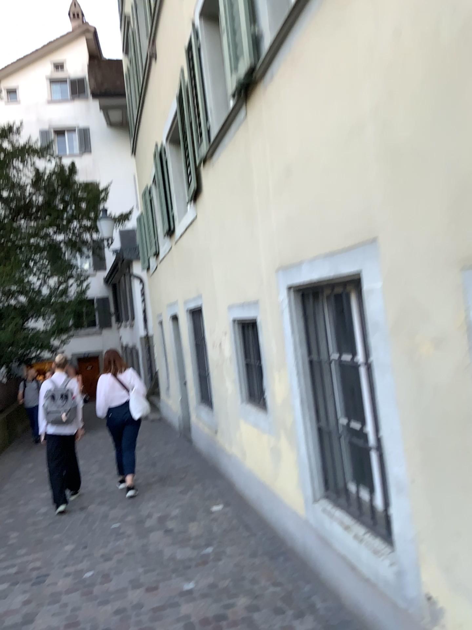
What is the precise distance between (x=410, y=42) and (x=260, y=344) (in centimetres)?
253

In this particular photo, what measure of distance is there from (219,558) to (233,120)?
325 cm

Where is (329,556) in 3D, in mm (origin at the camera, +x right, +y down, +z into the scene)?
(561, 1470, 3096)

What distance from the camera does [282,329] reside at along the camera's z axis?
11.4 feet

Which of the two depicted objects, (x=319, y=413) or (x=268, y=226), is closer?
(x=319, y=413)

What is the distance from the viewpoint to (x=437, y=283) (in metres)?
1.80

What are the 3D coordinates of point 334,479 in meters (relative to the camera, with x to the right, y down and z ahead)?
(0.60, 1.03, 3.13)

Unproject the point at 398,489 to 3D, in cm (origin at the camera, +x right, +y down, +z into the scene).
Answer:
(69, 77, 220)

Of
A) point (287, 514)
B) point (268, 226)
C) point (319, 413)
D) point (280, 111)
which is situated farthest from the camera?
point (287, 514)

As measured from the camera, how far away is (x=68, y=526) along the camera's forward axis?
4.91 meters

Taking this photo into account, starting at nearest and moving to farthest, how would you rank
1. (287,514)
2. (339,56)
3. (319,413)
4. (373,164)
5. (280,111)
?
(373,164), (339,56), (280,111), (319,413), (287,514)

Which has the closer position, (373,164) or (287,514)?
(373,164)

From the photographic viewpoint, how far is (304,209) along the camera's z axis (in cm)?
288

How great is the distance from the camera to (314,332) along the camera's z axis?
10.9 ft

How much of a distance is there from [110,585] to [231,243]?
276 centimetres

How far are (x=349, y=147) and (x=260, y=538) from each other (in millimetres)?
2978

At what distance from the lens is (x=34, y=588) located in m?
3.64

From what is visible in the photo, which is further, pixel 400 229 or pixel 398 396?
pixel 398 396

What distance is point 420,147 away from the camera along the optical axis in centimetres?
180

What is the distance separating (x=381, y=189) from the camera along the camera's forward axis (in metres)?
2.09

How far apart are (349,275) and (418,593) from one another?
1490 mm

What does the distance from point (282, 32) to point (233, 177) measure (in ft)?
4.74

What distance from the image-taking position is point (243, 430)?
4.84 metres
